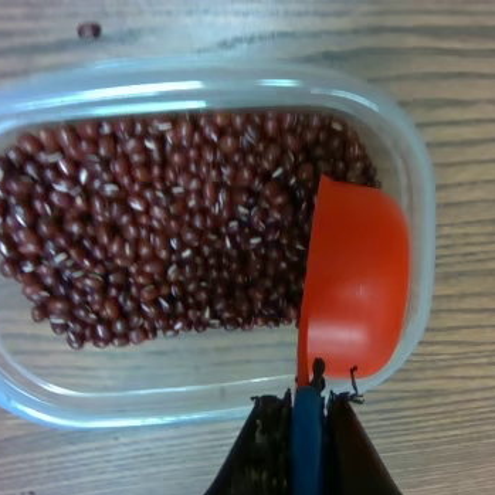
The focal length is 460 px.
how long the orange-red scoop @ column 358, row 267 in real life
about 5.4 cm
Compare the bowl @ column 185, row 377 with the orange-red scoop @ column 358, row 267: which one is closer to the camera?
the orange-red scoop
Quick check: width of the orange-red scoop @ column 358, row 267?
about 2.9 cm
